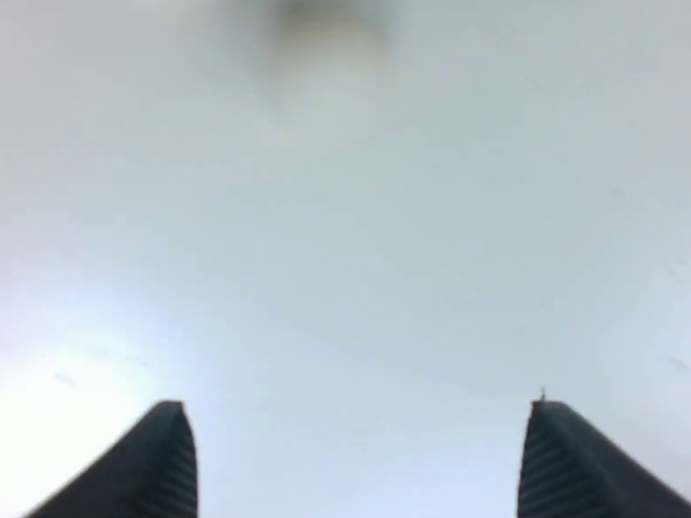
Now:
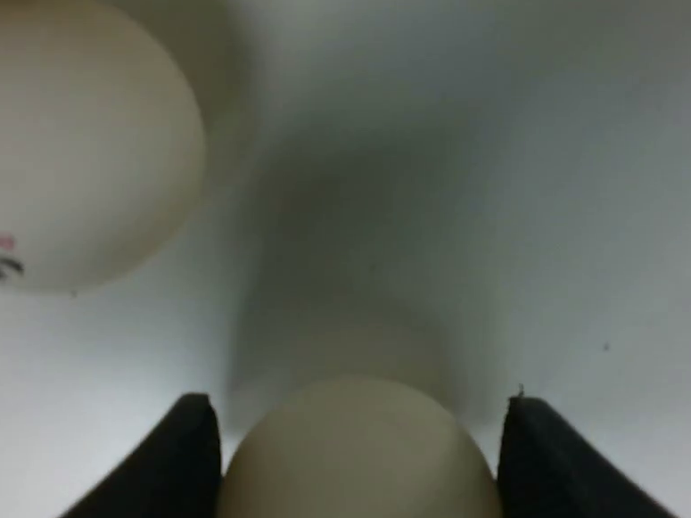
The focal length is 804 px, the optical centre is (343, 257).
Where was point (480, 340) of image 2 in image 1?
[331, 10]
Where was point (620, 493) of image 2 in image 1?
on the gripper
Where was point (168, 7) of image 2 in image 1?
out of view
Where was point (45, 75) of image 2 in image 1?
out of view
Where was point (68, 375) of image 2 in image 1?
[120, 49]
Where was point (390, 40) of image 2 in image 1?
out of view
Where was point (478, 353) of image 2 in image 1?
[331, 17]
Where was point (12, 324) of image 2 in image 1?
[87, 22]
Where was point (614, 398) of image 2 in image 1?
[400, 35]
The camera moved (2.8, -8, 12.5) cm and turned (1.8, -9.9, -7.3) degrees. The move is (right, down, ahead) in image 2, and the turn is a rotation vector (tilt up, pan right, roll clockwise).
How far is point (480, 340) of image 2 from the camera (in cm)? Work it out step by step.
Match in image 1: (331, 10)
Lens distortion: small
Corrected for the turn = (331, 10) rotated by (-1.8, 9.9, 7.3) degrees = (500, 43)
Disparity in y = 43 - 340 = -297 px
Pixels from centre = 43 - 257 = -214 px
Depth = (focal length · move down - pixels from centre · move ahead) / disparity = (804 · (-8) - (-214) · 12.5) / (-297) = (-6432 - (-2675)) / (-297) = -3757 / (-297) = 12.6 cm
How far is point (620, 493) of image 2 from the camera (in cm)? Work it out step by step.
Match in image 1: it moves with the camera, so can't triangulate
Depth by eye ≈ 8.8 cm
